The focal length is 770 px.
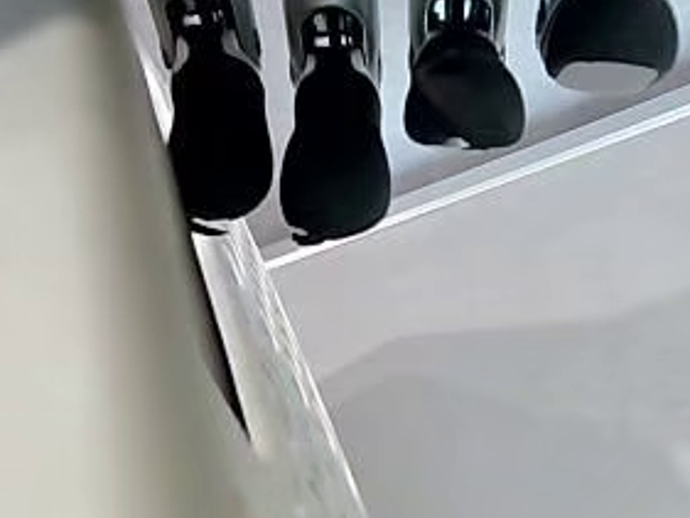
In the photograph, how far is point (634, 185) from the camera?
0.284m

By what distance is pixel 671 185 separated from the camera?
27.5 centimetres

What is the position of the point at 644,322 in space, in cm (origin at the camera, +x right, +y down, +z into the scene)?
(8.9, 1.9, 22.9)

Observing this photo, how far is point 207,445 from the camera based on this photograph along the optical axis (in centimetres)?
4.8

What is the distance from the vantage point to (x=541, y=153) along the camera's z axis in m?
0.333

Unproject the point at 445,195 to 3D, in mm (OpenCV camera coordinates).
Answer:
(45, -29, 340)

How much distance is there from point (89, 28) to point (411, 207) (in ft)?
0.957

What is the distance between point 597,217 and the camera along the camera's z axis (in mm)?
280

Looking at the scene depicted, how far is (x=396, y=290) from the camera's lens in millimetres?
298

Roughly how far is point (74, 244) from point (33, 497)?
0.015 meters

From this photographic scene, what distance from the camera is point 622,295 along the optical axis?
243 millimetres

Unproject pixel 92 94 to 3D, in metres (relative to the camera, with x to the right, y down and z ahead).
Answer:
(-0.018, -0.012, 0.055)

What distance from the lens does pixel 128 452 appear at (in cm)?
4.4

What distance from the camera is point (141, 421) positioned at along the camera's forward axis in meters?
0.045

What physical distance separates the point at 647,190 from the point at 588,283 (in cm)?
5.1

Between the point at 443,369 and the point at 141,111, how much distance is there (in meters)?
0.204

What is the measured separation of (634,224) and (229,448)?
0.241 metres

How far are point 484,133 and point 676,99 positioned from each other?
23.9 cm
